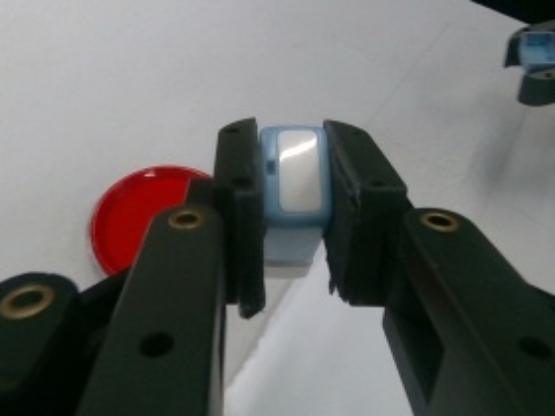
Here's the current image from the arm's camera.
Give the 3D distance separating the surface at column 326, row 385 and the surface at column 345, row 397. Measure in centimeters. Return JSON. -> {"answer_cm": 1.0}
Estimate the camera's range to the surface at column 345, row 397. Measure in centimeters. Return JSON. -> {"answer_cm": 19.5}
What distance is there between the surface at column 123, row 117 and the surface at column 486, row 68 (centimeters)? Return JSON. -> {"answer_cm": 30.0}
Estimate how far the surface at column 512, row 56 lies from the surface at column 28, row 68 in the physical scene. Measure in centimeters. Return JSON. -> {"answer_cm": 30.6}
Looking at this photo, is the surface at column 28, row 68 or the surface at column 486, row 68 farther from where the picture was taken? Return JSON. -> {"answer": "surface at column 486, row 68"}
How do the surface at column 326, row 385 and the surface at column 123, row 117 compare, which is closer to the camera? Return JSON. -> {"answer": "surface at column 326, row 385"}
